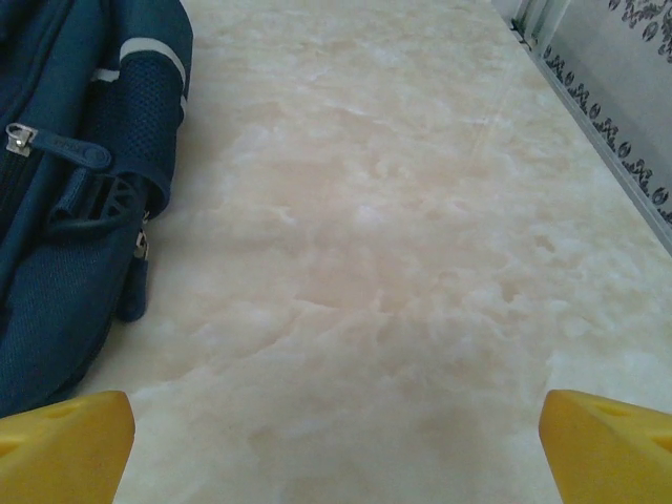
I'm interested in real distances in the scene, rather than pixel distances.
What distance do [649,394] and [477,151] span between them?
0.597 feet

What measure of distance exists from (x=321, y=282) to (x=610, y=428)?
0.521 feet

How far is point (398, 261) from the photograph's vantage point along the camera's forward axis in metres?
0.23

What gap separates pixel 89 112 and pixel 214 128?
86 millimetres

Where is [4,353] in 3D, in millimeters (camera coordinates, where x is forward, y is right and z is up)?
(142, -115, -34)

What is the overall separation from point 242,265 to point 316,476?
0.11 metres

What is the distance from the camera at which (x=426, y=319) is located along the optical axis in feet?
0.69

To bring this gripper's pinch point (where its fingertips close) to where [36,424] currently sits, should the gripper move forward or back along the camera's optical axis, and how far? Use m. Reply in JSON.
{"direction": "back", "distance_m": 0.020}

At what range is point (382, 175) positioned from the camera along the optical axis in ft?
0.90

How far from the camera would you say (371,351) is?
19.9 centimetres

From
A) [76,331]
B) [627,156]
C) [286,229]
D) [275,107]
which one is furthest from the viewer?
[627,156]

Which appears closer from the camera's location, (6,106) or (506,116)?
(6,106)

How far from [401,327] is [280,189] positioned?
0.12 meters

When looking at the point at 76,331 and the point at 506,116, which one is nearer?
the point at 76,331

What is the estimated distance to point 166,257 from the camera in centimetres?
22.1

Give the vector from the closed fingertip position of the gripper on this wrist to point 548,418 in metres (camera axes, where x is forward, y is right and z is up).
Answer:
(-0.001, 0.047, -0.001)

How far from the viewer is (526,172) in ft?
0.95

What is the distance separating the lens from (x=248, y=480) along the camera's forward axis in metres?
0.16

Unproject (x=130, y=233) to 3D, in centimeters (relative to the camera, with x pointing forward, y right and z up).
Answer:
(18.5, -9.2, 1.0)

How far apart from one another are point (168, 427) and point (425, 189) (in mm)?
199

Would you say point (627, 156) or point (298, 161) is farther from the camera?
point (627, 156)

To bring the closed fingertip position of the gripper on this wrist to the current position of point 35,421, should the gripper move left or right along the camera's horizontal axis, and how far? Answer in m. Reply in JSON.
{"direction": "left", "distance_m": 0.056}

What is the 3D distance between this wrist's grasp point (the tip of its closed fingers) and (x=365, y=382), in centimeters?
9.9

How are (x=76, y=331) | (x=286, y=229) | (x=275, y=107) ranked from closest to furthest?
(x=76, y=331), (x=286, y=229), (x=275, y=107)

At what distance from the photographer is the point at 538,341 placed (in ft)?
0.69

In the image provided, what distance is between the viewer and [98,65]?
231mm

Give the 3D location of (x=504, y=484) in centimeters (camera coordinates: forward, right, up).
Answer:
(16.8, 6.9, -9.4)
